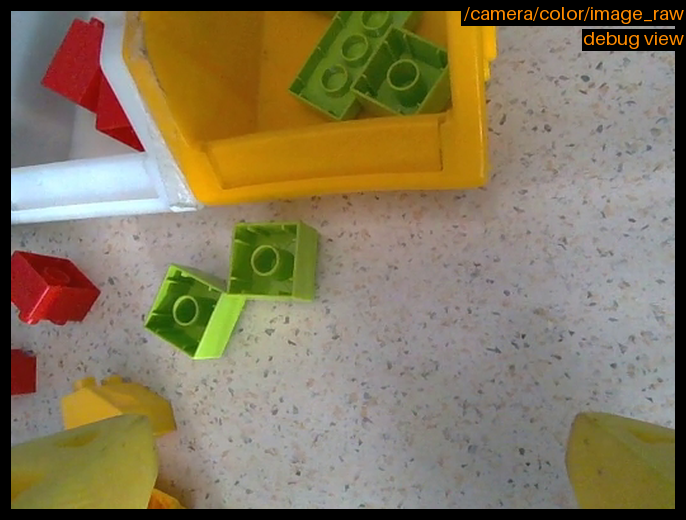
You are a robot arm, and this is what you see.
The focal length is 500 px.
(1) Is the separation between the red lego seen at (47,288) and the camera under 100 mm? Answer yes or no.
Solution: No.
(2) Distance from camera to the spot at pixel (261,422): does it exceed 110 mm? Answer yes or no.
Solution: Yes.
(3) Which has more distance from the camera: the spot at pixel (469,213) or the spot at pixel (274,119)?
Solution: spot at pixel (274,119)
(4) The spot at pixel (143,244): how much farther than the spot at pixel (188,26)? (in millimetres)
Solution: 65
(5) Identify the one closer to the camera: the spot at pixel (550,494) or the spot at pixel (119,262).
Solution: spot at pixel (550,494)
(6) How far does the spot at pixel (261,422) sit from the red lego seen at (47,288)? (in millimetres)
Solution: 119
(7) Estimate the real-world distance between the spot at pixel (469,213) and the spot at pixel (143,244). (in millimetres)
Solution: 164
